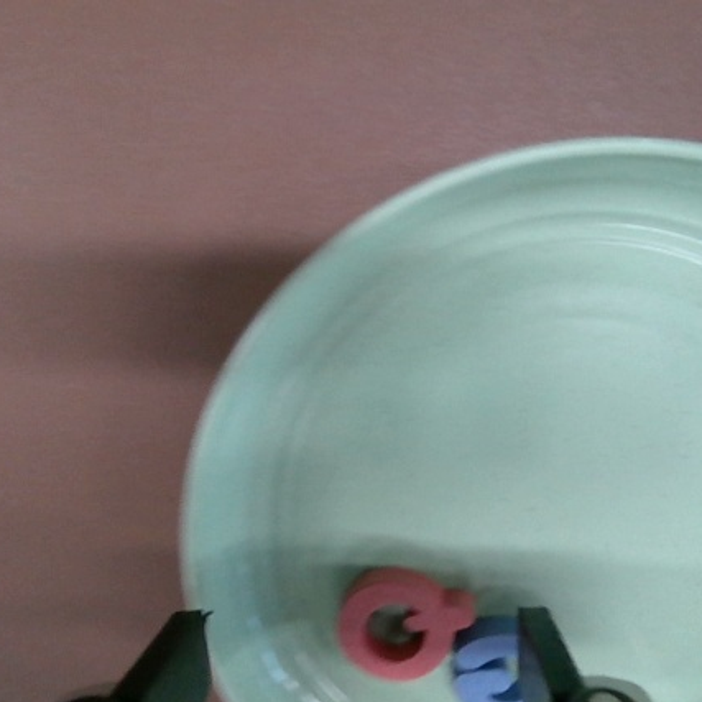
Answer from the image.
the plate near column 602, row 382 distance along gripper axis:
0.6 centimetres.
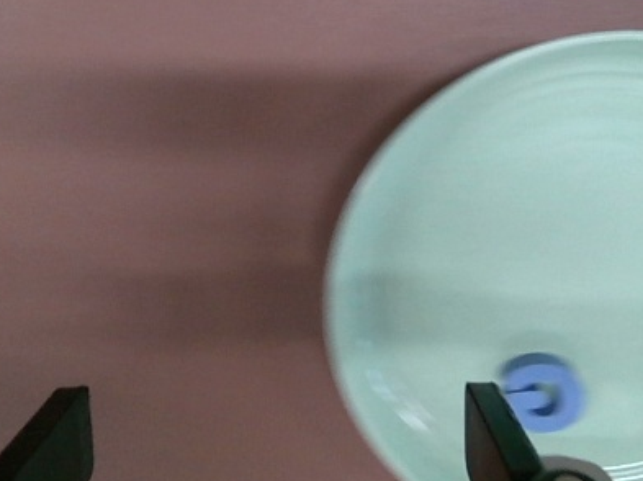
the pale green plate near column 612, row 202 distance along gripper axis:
7.5 centimetres.
